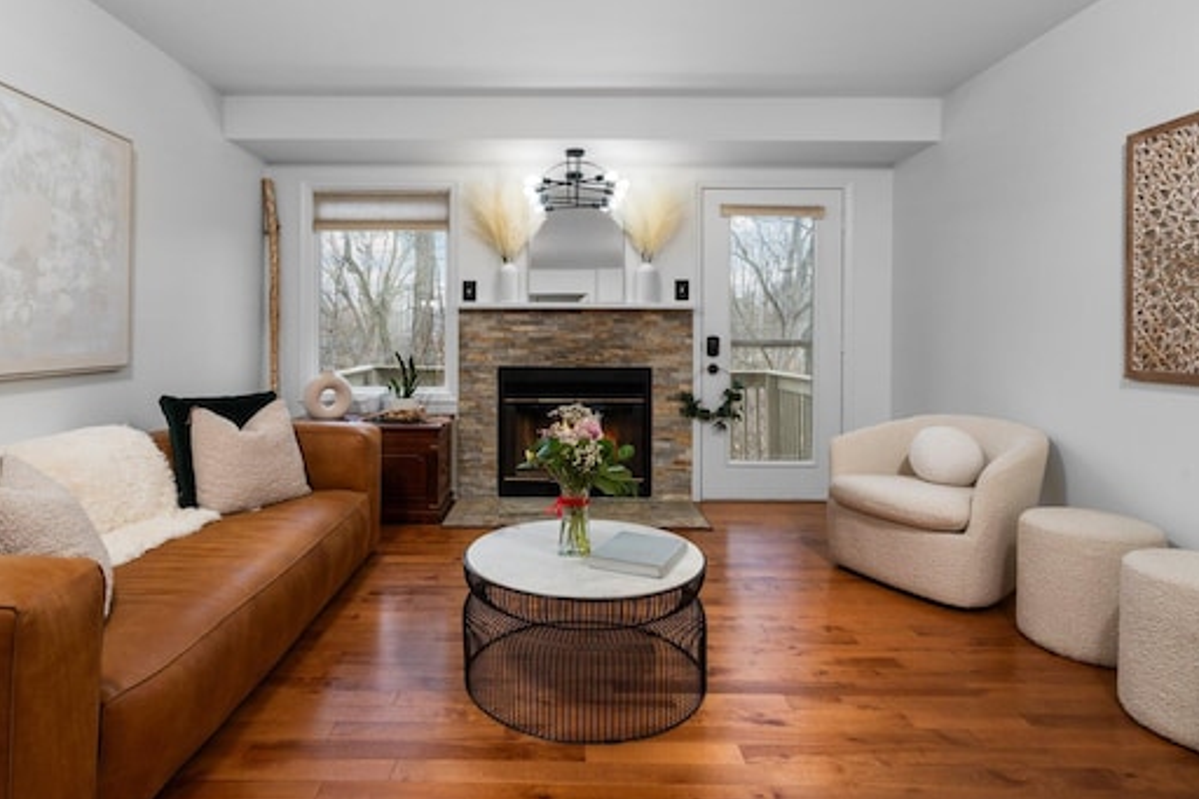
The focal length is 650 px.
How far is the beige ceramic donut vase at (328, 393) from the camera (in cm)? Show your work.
Opposite edges: (327, 371), (327, 420)
True span ≈ 28.4 cm
Span in the image = 420 − 371 = 49 px
Distance from the camera = focal length × true span ÷ span in the image = 650 × 28.4 ÷ 49 = 376.7 cm
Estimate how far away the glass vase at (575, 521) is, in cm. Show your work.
Opposite edges: (574, 493), (576, 557)
True span ≈ 21.9 cm
Span in the image = √((576 − 574)² + (557 − 493)²) = 64 px
Distance from the camera = focal length × true span ÷ span in the image = 650 × 21.9 ÷ 64 = 222.4 cm
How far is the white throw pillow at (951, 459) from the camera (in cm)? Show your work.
Opposite edges: (906, 456), (985, 456)
True span ≈ 36.7 cm
Span in the image = 985 − 906 = 79 px
Distance from the camera = focal length × true span ÷ span in the image = 650 × 36.7 ÷ 79 = 302.0 cm
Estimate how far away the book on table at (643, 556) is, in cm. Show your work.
Opposite edges: (595, 546), (680, 560)
True span ≈ 28.0 cm
Span in the image = √((680 − 595)² + (560 − 546)²) = 86 px
Distance from the camera = focal length × true span ÷ span in the image = 650 × 28.0 ÷ 86 = 211.6 cm
